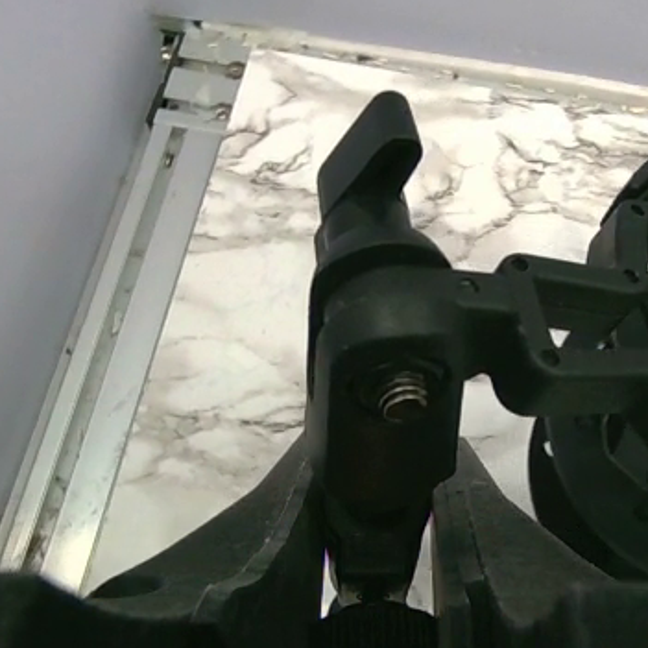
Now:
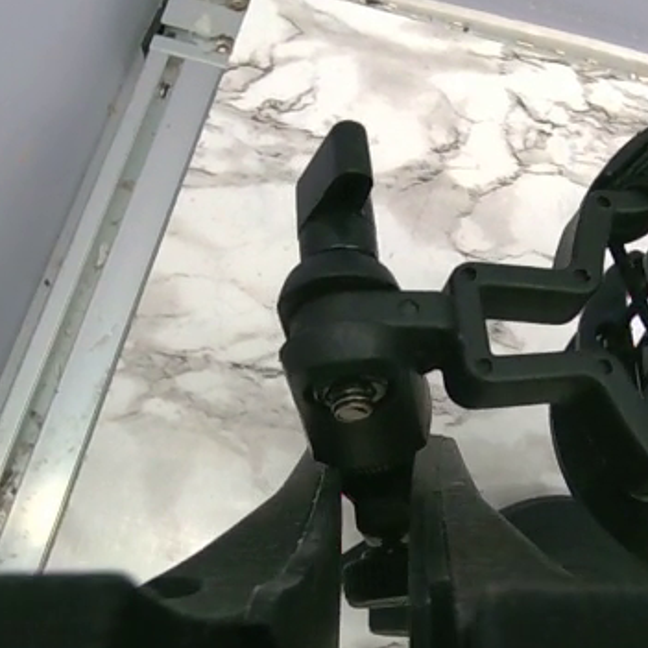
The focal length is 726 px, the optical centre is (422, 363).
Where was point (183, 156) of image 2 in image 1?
[188, 222]
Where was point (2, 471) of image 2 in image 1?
[31, 536]
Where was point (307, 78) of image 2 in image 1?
[302, 138]
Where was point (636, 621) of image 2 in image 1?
on the gripper
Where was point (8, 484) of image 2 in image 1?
[36, 549]
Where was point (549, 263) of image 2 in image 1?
hidden
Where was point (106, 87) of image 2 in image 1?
[115, 161]
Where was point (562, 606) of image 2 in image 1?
on the gripper
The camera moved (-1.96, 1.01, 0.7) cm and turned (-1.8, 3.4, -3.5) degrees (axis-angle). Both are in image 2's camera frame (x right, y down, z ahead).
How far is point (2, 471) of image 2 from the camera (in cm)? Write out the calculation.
In image 1: (31, 536)
Lens distortion: small
With the camera's turn undone = (31, 536) rotated by (1.8, -3.4, 3.5) degrees = (-33, 492)
Shift in x = -33 - 2 = -35 px
Pixels from centre = -33 - 422 = -455 px
Depth = (focal length · move right - pixels from centre · move ahead) / shift = (726 · (-1.96) - (-455) · 0.7) / (-35) = (-1422.96 - (-318.5)) / (-35) = -1104.46 / (-35) = 31.6 cm
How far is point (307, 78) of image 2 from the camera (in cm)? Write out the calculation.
In image 1: (302, 138)
Lens distortion: small
With the camera's turn undone = (302, 138) rotated by (1.8, -3.4, 3.5) degrees = (271, 102)
Shift in x = 271 - 307 = -36 px
Pixels from centre = 271 - 422 = -151 px
Depth = (focal length · move right - pixels from centre · move ahead) / shift = (726 · (-1.96) - (-151) · 0.7) / (-36) = (-1422.96 - (-105.7)) / (-36) = -1317.26 / (-36) = 36.6 cm
